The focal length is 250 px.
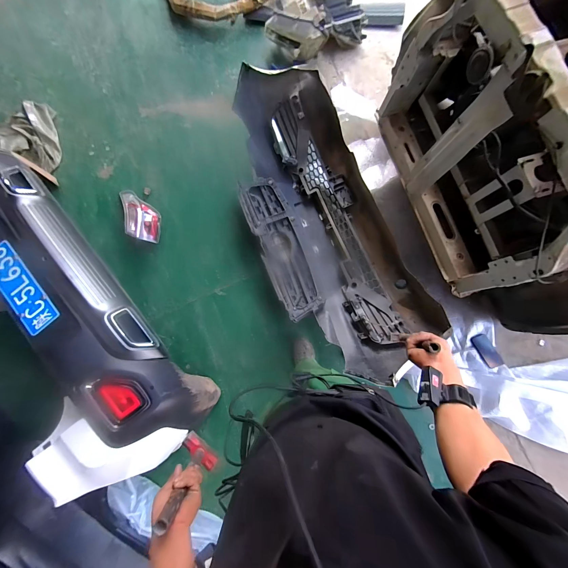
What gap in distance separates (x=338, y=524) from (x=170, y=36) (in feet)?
7.892

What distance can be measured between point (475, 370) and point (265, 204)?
1402 mm

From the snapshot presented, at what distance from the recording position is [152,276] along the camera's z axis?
1454 millimetres

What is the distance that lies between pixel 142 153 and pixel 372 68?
1.567 metres

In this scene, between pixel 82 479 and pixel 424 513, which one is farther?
pixel 82 479

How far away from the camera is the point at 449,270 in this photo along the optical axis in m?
1.106

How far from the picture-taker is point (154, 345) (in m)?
1.096

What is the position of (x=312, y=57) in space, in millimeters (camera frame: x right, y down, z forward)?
(169, -1359, 1520)

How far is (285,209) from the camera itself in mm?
1411

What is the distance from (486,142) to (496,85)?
0.569 feet

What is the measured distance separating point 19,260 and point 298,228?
49.63 inches

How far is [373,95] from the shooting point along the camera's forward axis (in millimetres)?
1549

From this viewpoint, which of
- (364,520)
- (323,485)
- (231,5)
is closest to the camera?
(364,520)

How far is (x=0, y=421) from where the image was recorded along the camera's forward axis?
1.027 m

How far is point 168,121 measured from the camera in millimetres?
1582

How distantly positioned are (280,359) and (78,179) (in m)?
1.649

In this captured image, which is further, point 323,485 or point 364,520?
point 323,485

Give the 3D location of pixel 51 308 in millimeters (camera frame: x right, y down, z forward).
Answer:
(-950, 100, 1036)

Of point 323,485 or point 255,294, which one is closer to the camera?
point 323,485

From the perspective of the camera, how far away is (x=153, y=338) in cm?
109.5

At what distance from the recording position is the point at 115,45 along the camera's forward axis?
1680mm

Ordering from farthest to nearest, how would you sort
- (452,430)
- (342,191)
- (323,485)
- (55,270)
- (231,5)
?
(231,5) > (342,191) > (55,270) > (452,430) > (323,485)

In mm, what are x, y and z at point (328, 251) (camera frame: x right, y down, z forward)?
(252, -182, 1424)
